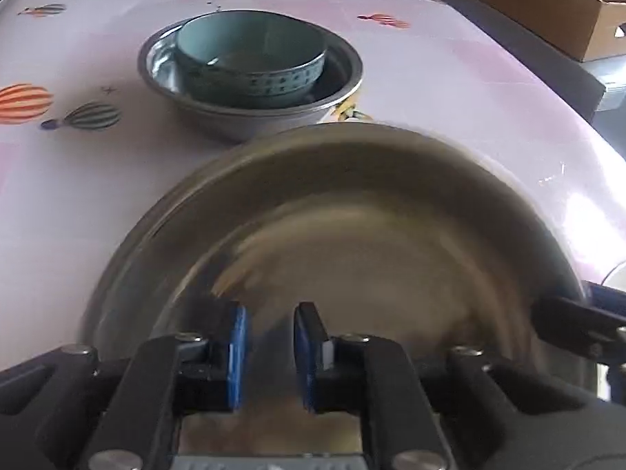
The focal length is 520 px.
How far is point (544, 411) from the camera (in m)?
0.073
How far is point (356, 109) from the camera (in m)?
0.421
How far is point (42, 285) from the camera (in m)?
0.264
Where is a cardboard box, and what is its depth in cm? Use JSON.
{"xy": [606, 20], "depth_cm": 71.1}
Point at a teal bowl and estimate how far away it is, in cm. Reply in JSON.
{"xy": [261, 47], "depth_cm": 41.4}
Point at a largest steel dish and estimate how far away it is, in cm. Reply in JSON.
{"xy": [384, 225], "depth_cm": 18.8}
